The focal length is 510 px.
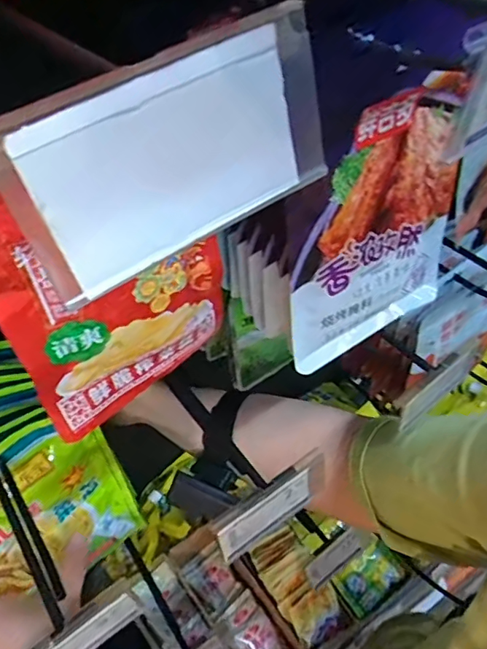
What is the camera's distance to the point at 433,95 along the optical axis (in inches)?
10.27

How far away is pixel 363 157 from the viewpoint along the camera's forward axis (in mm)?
254

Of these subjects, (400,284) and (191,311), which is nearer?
(191,311)

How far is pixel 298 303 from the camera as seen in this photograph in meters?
0.29

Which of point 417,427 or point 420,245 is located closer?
point 420,245

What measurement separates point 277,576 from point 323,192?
80.7cm

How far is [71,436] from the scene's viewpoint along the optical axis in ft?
0.89

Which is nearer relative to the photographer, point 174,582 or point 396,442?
point 396,442

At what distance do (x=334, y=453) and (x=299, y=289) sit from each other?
0.595 feet

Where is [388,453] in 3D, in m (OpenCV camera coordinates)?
(0.102, 0.091, 0.361)

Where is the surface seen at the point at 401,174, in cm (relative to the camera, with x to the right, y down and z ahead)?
(8.6, -8.1, 27.8)

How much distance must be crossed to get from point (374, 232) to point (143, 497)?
89.4cm

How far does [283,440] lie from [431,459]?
134 mm

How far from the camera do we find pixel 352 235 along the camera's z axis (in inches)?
10.88

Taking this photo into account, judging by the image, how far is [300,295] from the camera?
0.926 ft

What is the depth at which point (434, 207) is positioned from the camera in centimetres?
31.4

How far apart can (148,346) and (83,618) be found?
0.14m

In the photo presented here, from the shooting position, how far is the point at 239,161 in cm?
12.9

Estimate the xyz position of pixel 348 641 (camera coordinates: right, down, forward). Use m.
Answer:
(0.182, 0.550, 0.889)

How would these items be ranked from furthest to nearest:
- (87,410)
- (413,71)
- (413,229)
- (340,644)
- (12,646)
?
1. (340,644)
2. (12,646)
3. (413,229)
4. (87,410)
5. (413,71)

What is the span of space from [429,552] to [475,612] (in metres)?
0.08

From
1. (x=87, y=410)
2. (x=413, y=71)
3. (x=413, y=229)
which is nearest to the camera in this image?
(x=413, y=71)

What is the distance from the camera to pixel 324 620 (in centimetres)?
88.3
